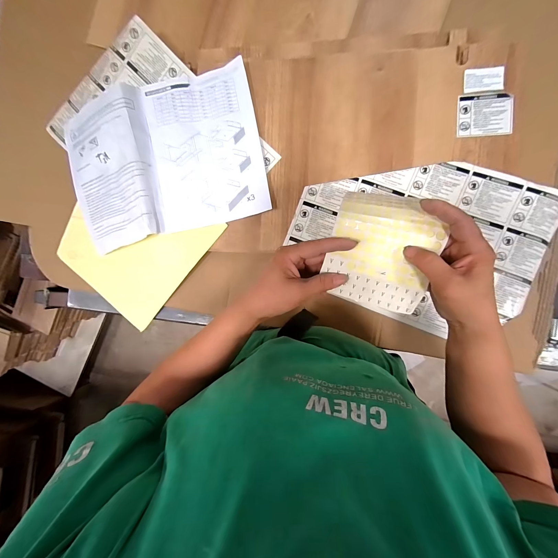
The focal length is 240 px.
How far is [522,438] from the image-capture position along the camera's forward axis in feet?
0.839

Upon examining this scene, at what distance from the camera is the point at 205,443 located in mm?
184

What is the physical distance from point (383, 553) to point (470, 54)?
0.654 m

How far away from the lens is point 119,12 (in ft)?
1.590

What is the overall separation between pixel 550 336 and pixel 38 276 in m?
1.642

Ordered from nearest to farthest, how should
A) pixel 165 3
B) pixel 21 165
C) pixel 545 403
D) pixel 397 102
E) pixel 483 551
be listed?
pixel 483 551 < pixel 397 102 < pixel 165 3 < pixel 21 165 < pixel 545 403

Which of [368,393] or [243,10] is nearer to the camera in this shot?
[368,393]

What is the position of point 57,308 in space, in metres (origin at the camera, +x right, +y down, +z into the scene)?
(-1.040, 0.138, 1.138)

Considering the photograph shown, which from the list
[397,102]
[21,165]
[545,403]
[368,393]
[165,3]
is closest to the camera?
[368,393]

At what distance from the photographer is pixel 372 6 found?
0.435m

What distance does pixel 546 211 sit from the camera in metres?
0.395

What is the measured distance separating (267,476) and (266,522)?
23mm

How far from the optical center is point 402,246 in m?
0.280

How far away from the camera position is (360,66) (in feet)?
1.395

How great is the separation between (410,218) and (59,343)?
1.454 metres

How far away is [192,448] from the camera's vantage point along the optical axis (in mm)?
182

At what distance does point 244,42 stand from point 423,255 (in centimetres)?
53.4

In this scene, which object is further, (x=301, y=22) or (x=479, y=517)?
(x=301, y=22)

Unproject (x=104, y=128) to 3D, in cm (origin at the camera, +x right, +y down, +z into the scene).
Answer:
(-32.0, -27.6, 44.4)

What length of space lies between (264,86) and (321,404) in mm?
531

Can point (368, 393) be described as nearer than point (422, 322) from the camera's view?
Yes

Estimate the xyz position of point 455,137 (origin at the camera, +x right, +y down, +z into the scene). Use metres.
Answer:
(0.303, -0.243, 0.416)

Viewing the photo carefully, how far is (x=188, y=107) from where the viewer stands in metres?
0.460
